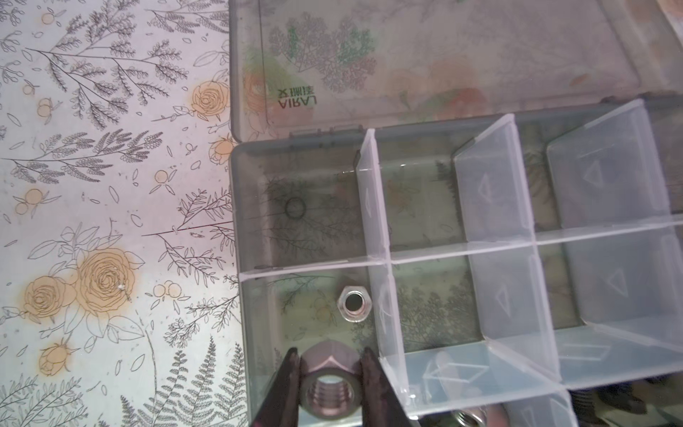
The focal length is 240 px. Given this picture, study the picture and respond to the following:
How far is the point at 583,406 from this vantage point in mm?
151

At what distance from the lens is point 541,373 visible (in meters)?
0.12

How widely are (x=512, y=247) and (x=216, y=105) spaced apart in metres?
0.21

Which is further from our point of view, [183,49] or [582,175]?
[183,49]

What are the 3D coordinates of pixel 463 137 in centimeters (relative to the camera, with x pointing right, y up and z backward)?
(8.1, 4.9, -14.7)

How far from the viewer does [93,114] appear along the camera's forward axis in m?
0.18

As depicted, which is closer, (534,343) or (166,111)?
(534,343)

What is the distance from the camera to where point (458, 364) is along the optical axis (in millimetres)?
142

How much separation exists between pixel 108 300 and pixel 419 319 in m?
0.22

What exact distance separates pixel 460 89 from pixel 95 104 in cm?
27.9

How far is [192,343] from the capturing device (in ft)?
0.54

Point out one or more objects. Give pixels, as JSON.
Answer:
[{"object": "divider", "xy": [384, 295]}]

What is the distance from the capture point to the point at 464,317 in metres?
0.17

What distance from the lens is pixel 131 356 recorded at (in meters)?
0.16

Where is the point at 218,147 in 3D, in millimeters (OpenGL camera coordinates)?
(-85, 53, -179)

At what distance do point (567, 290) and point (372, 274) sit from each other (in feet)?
0.47

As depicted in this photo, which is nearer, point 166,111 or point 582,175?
point 582,175

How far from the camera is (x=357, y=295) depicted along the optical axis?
16.3 centimetres
